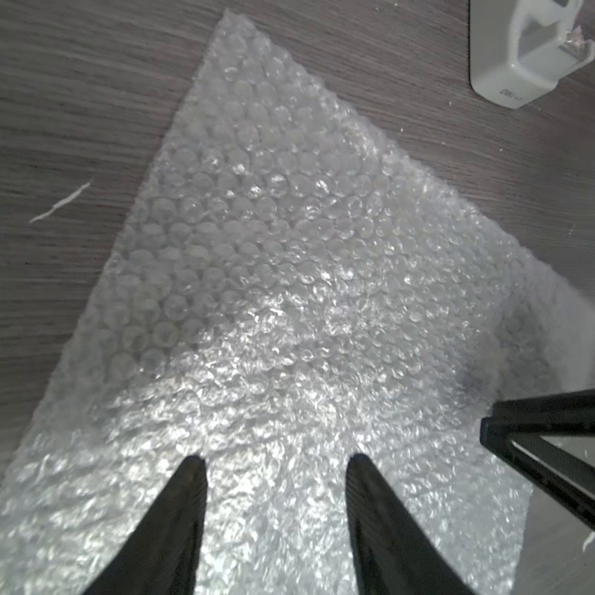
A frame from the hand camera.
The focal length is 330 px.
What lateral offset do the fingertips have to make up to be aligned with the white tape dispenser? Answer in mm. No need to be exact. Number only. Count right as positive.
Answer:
+139
